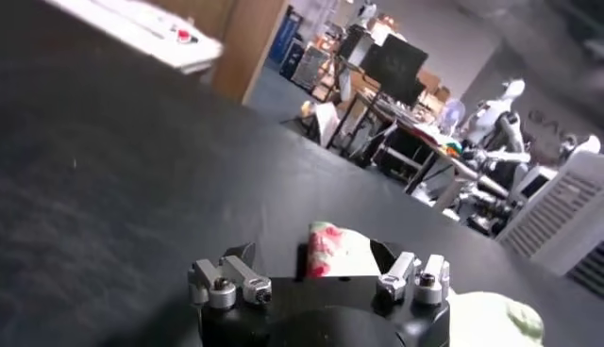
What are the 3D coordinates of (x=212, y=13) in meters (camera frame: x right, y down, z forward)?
(-0.365, -0.655, 1.256)

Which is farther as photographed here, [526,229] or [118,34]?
[526,229]

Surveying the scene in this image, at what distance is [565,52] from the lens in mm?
5874

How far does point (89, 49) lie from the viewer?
0.43m

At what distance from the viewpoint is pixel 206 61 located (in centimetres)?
86.1

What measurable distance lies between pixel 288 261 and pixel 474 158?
103.87 inches

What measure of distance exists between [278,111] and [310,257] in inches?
146.31

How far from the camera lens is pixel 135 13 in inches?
28.21

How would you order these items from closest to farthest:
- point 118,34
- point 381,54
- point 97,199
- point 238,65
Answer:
point 97,199
point 118,34
point 238,65
point 381,54

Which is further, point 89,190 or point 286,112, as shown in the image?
point 286,112

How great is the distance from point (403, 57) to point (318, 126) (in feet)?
4.24

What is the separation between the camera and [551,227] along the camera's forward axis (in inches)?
49.04

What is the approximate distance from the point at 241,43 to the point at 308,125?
8.344 feet

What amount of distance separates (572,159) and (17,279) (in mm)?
1780

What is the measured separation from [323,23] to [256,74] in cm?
640.0

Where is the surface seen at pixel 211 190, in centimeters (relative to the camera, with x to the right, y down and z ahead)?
(-8.9, 1.5, 30.4)

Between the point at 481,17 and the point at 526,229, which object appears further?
the point at 481,17

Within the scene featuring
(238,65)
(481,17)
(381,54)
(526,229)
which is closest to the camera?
(238,65)

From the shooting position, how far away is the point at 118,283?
177 mm

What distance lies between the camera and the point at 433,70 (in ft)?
21.92

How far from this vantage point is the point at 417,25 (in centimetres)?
648.7

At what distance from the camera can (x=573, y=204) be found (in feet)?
3.96

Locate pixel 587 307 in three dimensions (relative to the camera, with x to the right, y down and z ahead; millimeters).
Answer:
(568, 265, 613)
